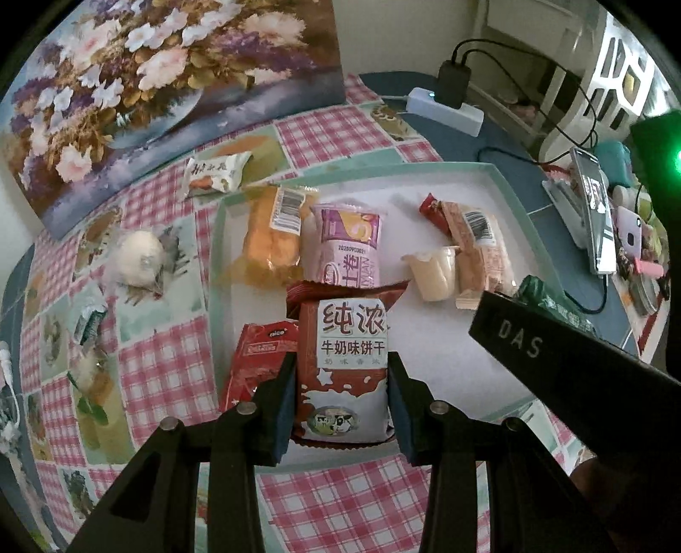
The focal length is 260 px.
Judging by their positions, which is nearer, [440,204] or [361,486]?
[361,486]

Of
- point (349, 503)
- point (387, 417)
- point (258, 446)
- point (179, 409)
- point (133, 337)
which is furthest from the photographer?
point (133, 337)

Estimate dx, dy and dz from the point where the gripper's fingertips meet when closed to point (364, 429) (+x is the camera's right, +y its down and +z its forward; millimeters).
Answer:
(10, 21, -35)

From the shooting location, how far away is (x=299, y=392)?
9.9 cm

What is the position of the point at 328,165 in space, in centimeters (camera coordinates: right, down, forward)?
(-1.2, -13.9, 26.5)

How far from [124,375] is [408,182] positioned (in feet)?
1.161

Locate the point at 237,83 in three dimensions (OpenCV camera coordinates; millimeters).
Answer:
(-138, -282, 249)

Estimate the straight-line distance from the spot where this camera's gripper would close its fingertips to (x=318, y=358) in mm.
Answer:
29

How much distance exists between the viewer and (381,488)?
0.151 metres

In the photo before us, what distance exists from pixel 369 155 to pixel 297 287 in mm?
227

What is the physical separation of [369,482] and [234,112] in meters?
0.447

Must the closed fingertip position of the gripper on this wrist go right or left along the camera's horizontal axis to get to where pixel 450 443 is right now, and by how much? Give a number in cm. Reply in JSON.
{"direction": "right", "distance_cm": 3.1}

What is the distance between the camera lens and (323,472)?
0.520ft

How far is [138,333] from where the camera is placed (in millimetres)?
202

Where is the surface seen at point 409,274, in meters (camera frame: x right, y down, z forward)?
(0.058, -0.015, 0.213)

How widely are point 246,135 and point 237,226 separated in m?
0.176

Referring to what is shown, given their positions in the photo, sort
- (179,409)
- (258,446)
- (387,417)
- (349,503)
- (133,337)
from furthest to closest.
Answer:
1. (133,337)
2. (179,409)
3. (349,503)
4. (387,417)
5. (258,446)

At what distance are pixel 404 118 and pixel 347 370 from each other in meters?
0.356

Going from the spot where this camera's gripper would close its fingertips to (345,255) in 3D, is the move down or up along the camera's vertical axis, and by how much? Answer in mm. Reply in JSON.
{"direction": "up", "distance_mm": 60}

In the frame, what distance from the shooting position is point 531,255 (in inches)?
8.16

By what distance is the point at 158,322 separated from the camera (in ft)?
0.676

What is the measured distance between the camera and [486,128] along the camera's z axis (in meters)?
0.305

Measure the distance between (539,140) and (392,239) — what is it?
1.294 ft

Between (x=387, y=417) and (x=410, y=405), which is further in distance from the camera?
(x=387, y=417)

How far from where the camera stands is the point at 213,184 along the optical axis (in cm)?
24.4

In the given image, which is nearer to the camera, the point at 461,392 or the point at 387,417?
the point at 387,417

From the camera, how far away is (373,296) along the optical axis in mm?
115
